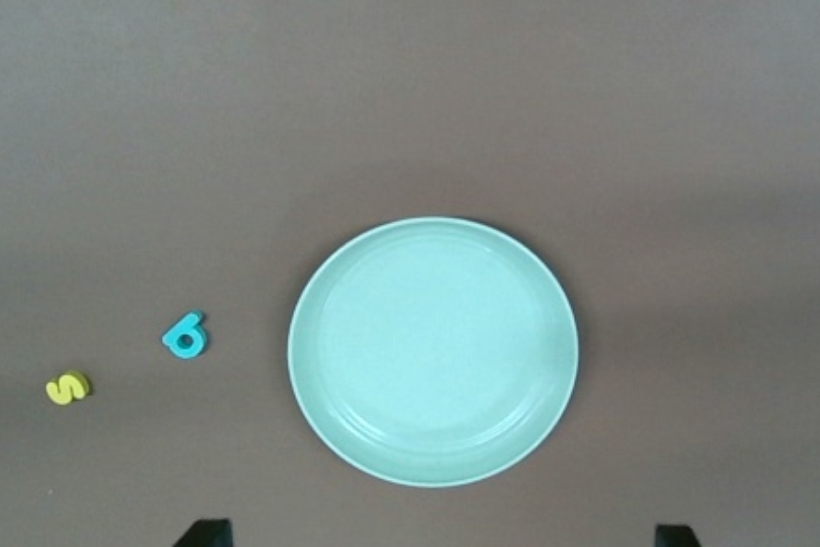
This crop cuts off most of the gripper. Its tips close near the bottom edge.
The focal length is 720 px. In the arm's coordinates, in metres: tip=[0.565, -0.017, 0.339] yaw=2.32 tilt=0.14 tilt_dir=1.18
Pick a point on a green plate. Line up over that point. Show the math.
Green plate: pixel (433, 350)
Where the gripper would land: (446, 249)
Error right in the image ≈ -0.013 m
Error up in the image ≈ -0.074 m
Image right, in the arm's axes = (cos(yaw), sin(yaw)) = (cos(2.32), sin(2.32)) = (-0.681, 0.732)
Image up, in the arm's axes = (-sin(yaw), cos(yaw)) = (-0.732, -0.681)
Move = error right × image right + error up × image up = -0.013 × (-0.681, 0.732) + (-0.074) × (-0.732, -0.681) = (0.063, 0.041) m
Goal = tip + move = (0.565, -0.017) + (0.063, 0.041) = (0.628, 0.024) m
Length of the move = √(0.063² + 0.041²) = 0.075 m
Already lined up (within 0.02 m)? 0.075 ≥ 0.02, so no
